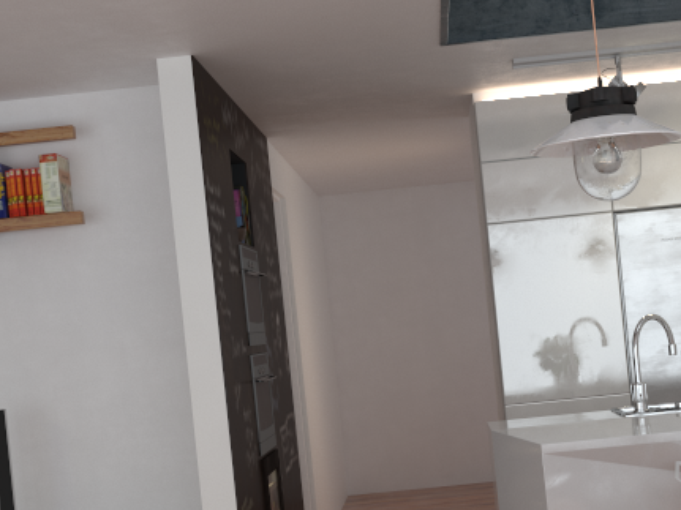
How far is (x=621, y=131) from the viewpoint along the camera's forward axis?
3251 mm

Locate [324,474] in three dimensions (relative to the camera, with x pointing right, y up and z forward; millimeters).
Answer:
(-108, -1516, 9607)

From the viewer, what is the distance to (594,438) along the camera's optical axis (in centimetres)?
509

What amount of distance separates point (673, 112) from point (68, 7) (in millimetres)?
3439

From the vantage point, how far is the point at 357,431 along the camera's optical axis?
11617mm

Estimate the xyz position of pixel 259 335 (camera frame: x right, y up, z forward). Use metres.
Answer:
(-0.38, -0.39, 6.73)

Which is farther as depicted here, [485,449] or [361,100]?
[485,449]

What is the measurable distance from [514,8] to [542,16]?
12 cm

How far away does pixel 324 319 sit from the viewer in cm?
1105

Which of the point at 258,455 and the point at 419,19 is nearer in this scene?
the point at 419,19

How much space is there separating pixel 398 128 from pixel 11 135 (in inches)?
109

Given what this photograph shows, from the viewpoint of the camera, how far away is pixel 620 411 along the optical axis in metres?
5.78

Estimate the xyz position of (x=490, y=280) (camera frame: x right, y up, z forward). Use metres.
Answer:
(0.77, -0.13, 7.16)

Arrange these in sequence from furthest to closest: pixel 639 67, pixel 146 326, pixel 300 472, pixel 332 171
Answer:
pixel 332 171 → pixel 300 472 → pixel 639 67 → pixel 146 326

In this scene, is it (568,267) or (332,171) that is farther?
(332,171)

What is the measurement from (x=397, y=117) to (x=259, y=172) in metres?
0.84

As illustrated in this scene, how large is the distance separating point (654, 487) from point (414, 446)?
21.5ft

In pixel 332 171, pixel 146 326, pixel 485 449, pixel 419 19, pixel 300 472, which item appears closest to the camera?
pixel 419 19

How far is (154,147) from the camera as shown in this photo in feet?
20.3

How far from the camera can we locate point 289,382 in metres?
7.93

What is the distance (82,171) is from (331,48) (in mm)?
1264

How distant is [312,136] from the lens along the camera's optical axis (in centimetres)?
821

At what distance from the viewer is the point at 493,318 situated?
7226 millimetres
